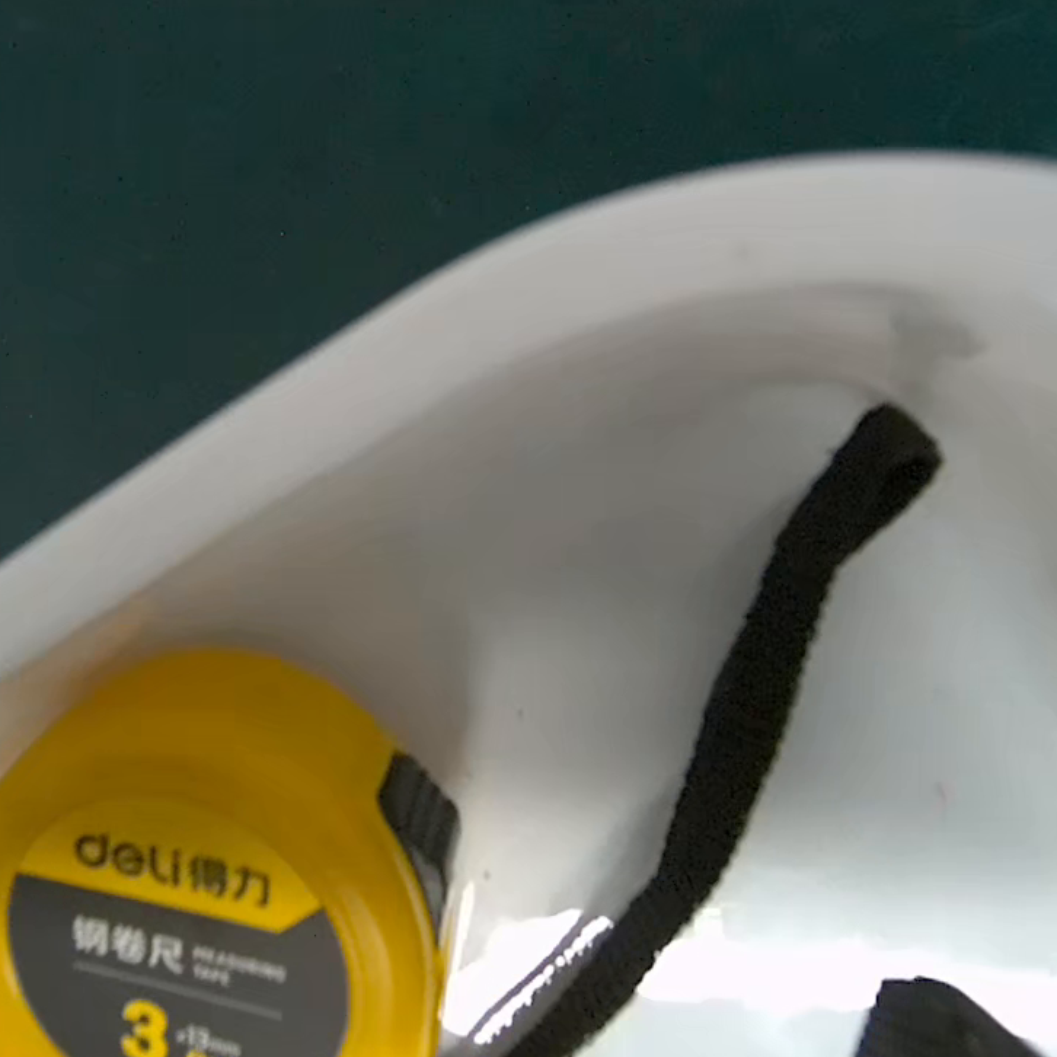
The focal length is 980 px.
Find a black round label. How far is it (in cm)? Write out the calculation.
Location: (192, 1008)
Endpoints: (21, 988), (344, 1028)
Apparent size = sqrt((344 - 21)**2 + (1028 - 988)**2) = 325 px
Physical size ~ 3.7 cm
Depth = focal length * physical size / apparent size = 980 * 3.7 / 325 = 11.2 cm
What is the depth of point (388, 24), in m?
0.112
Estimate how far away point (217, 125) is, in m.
0.119
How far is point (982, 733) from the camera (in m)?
0.110
